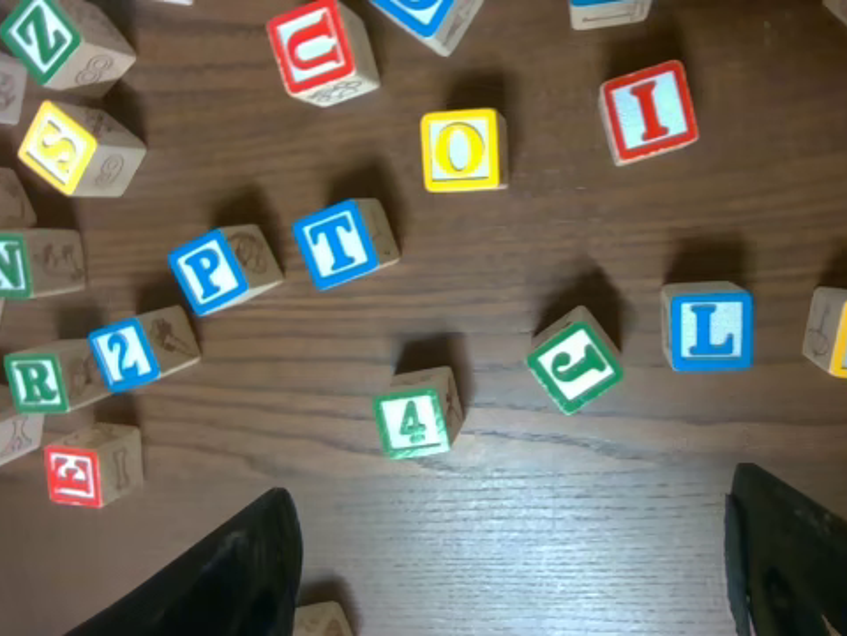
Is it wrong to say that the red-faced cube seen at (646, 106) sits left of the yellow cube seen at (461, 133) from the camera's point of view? Yes
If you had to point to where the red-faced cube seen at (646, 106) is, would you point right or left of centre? Right
